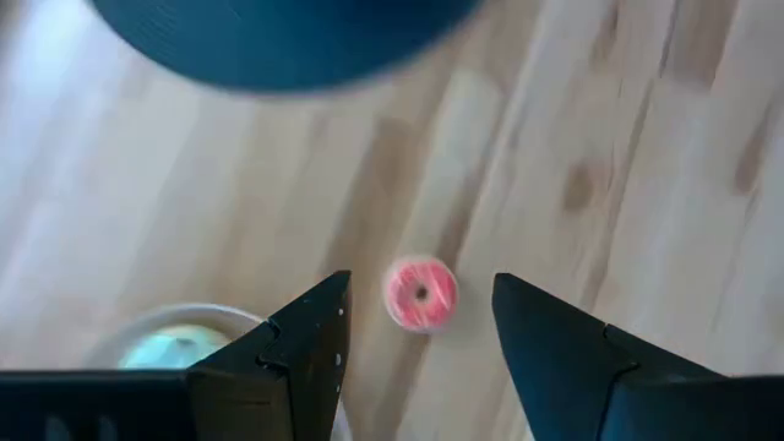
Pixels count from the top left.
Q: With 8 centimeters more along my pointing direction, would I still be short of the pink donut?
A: Yes.
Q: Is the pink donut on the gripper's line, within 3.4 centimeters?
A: No.
